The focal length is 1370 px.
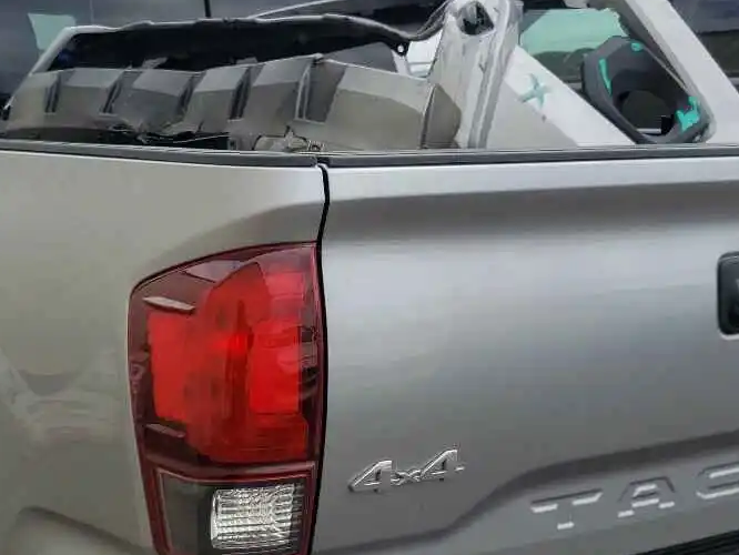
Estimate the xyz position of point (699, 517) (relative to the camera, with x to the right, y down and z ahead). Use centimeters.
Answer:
(54, 40, 225)

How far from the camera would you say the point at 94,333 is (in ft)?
6.17

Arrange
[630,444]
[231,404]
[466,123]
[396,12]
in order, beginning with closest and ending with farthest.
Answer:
[231,404] < [630,444] < [466,123] < [396,12]

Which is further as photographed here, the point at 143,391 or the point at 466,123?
the point at 466,123

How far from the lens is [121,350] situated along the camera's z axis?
184 cm

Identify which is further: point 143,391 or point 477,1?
point 477,1

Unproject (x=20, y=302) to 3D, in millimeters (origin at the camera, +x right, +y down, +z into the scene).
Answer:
(-524, 37, 2035)

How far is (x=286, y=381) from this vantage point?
1755 mm

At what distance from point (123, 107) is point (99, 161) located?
3.63ft

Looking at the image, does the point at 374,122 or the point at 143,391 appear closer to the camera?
the point at 143,391

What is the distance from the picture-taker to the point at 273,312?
1751 mm

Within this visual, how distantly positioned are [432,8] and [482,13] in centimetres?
53

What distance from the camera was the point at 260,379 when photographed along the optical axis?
1743 millimetres

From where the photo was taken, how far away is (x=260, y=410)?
1747mm

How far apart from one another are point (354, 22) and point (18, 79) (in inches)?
39.2

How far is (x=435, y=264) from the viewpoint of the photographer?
1881mm

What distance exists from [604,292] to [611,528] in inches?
15.0

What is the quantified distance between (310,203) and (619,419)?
631 mm

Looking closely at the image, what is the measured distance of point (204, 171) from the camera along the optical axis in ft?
5.95

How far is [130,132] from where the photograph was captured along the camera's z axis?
9.93ft

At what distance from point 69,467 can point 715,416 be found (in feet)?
3.33

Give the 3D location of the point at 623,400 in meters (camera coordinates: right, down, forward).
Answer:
(0.38, 0.19, 2.07)

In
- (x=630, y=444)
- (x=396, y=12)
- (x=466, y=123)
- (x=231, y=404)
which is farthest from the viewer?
(x=396, y=12)
